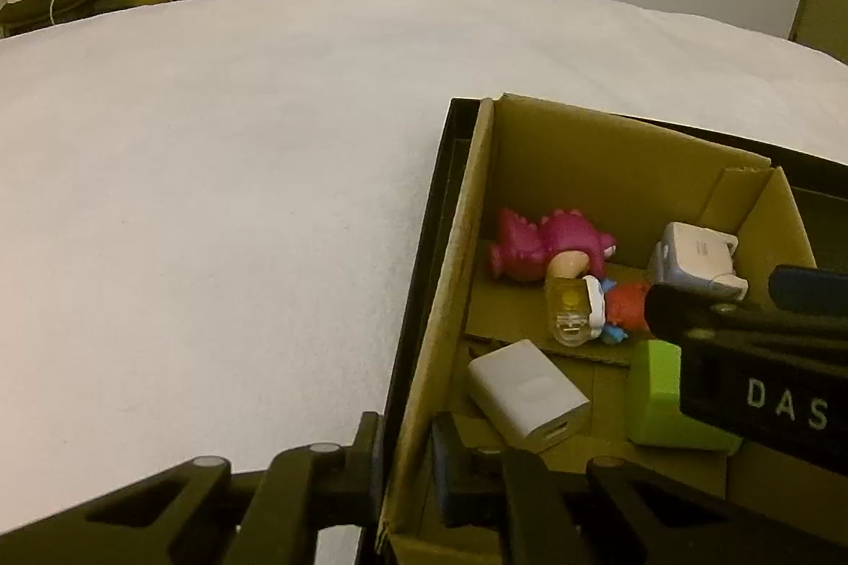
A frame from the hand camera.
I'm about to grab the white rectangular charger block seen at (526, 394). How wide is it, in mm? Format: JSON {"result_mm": 49}
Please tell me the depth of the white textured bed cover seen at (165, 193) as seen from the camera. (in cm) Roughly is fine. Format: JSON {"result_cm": 36}
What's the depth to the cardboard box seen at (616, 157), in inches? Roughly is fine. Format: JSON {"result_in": 9}
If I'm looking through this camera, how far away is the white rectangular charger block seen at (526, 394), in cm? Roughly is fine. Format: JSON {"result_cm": 21}
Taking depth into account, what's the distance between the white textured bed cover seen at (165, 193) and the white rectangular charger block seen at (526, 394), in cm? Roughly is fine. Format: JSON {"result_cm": 29}
